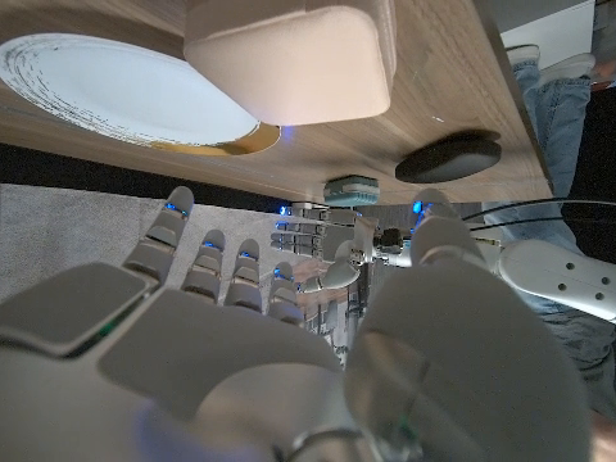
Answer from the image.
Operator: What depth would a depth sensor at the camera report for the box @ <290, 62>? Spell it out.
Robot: six inches
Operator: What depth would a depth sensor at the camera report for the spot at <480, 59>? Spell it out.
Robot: eight inches
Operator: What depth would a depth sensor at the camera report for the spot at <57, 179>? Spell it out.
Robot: twenty-two inches
